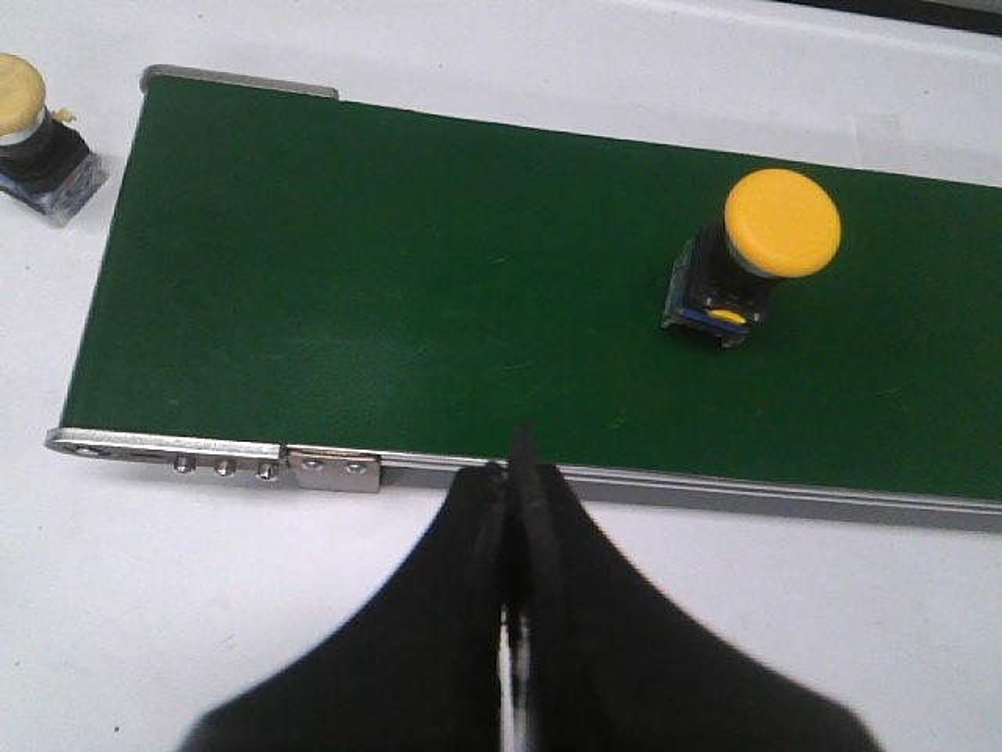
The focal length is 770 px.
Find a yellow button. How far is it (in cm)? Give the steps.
Position in the image: (780, 218)
Edges: (725, 222), (839, 222)
Span in the image = 839 - 725 = 114 px
Physical span ≈ 3.5 cm
Distance = focal length · physical span / span in the image = 770 · 3.5 / 114 = 23.6 cm
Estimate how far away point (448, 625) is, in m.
0.071
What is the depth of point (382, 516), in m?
0.338
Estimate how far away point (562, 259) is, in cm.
31.8
